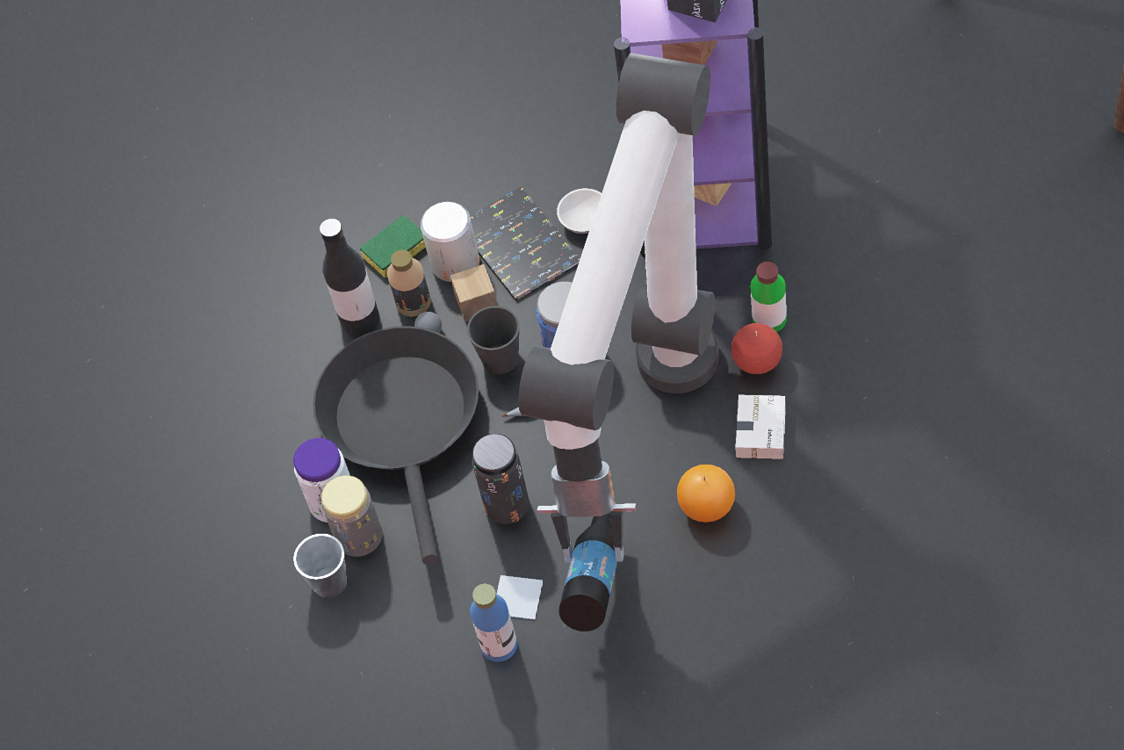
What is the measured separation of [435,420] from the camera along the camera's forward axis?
320.6 cm

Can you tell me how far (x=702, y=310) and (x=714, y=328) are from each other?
172mm

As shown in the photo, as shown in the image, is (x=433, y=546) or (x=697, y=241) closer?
(x=433, y=546)

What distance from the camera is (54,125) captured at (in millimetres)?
3587

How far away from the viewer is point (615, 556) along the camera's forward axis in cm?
292.6

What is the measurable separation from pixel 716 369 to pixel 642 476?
201 mm

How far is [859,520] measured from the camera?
3053 millimetres

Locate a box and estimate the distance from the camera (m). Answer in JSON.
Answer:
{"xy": [760, 427], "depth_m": 3.114}

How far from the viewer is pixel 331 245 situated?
10.296 feet

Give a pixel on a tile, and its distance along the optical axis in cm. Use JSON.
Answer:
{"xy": [521, 595], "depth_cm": 304.1}

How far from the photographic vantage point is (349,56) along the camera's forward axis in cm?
360.0

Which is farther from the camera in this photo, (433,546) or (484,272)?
(484,272)

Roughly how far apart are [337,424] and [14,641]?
21.38 inches

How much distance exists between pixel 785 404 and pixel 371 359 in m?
0.610

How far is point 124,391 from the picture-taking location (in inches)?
129.70

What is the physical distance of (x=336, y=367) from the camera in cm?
323.7

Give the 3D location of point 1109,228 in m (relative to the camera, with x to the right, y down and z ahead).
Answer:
(0.803, -0.214, 3.268)

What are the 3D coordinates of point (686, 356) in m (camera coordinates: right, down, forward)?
(0.176, -0.027, 3.157)

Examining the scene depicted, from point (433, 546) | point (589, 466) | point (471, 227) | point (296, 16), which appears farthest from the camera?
point (296, 16)
